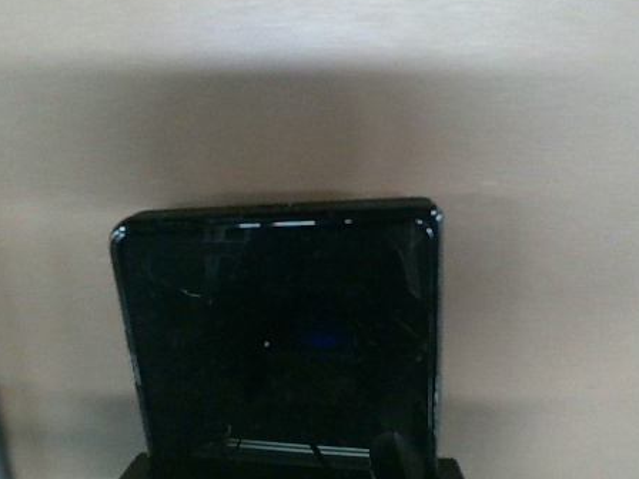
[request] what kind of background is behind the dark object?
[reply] it's a plain, beige-grey surface with soft shadows on it.
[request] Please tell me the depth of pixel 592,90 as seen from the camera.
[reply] 0.127 m.
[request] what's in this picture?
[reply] a shiny black, flat-faced object with rounded top corners in front of a plain beige-grey background, with some reflections on its front.
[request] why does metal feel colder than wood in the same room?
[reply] metal conducts heat away from your skin faster than wood does.
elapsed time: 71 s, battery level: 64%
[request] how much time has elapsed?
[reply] 71 s
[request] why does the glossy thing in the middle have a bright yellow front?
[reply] it doesn't, its front is black
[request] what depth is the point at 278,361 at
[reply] Depth: 0.122 m.
